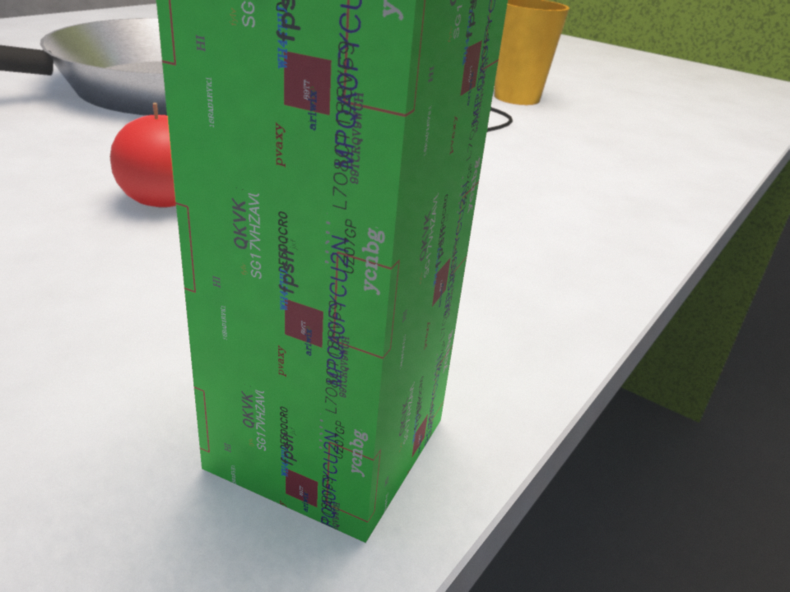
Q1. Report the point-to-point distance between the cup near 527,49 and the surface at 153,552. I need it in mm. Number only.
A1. 634

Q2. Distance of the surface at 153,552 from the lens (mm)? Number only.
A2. 237

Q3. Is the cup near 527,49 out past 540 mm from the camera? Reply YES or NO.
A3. YES

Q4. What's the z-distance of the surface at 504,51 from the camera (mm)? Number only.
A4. 730

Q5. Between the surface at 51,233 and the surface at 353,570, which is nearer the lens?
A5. surface at 353,570

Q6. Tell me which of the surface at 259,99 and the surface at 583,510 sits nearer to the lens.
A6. surface at 259,99

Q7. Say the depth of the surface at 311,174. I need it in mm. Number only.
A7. 182

